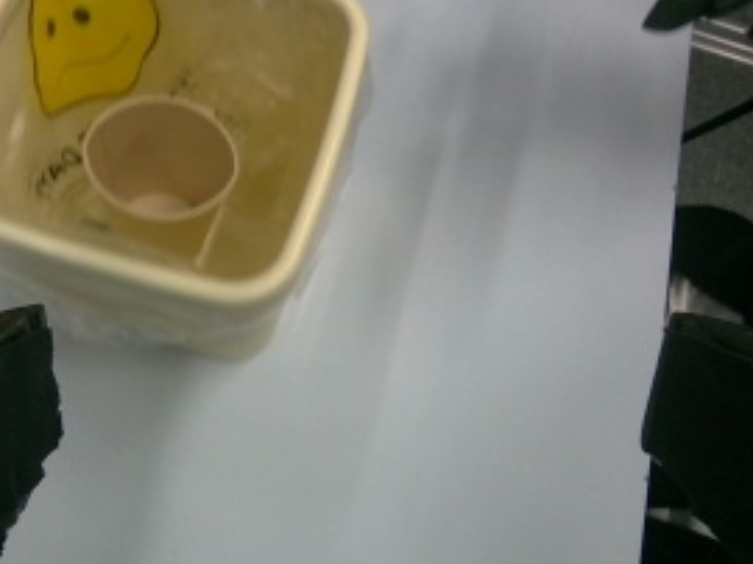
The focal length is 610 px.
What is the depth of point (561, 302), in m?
0.387
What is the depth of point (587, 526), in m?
0.350
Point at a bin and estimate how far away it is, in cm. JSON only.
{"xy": [288, 280], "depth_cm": 22.8}
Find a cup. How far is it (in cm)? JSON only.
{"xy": [163, 166], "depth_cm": 36.5}
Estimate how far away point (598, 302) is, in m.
0.389
